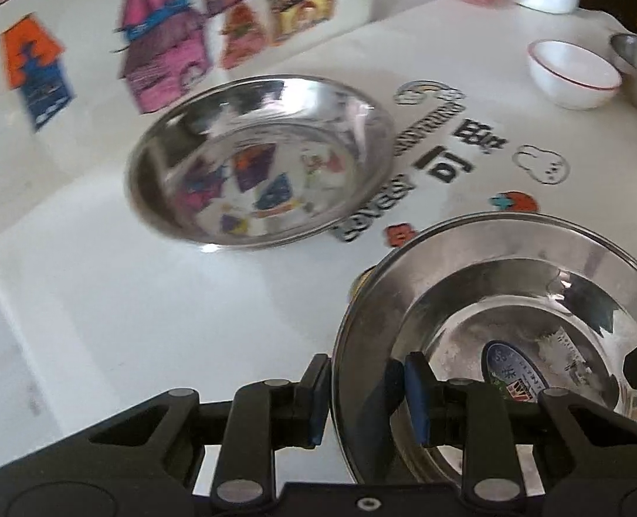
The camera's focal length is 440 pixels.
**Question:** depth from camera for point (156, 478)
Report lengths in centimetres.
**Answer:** about 6.1 centimetres

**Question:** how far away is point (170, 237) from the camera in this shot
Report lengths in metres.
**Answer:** about 0.216 metres

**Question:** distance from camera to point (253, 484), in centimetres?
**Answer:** about 6.2 centimetres

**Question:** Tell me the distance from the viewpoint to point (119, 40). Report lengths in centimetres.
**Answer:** about 27.6 centimetres

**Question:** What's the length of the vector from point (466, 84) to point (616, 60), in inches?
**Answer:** about 6.1 inches

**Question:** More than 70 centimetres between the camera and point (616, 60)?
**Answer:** no

